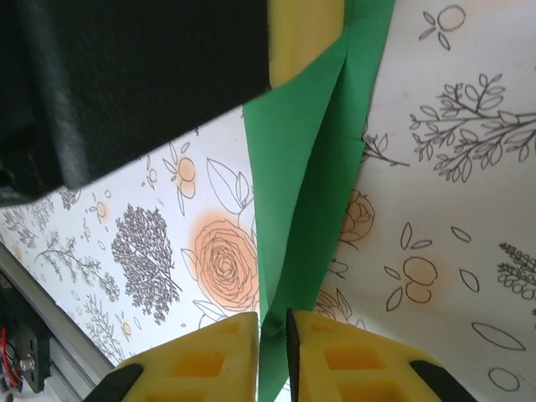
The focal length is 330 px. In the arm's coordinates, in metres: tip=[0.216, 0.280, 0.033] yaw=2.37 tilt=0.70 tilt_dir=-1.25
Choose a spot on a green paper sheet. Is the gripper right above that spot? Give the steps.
Green paper sheet: pixel (304, 127)
Going straight down, the gripper lands at: (307, 301)
Offset right in the picture: about 0.000 m
Offset up in the picture: about 0.056 m
Picture right, in the arm's axes = (cos(yaw), sin(yaw)) = (cos(2.37), sin(2.37)) = (-0.717, 0.697)
Picture up, in the arm's axes = (-sin(yaw), cos(yaw)) = (-0.697, -0.717)
Move = offset right * picture right + offset up * picture up = 0.000 * (-0.717, 0.697) + 0.056 * (-0.697, -0.717) = (-0.039, -0.040) m
Goal = tip + move = (0.216, 0.280) + (-0.039, -0.040) = (0.177, 0.240) m
Length of the move = sqrt((-0.039)^2 + (-0.040)^2) = 0.056 m
Lined up (within 0.02 m)? 0.056 >= 0.02, so no
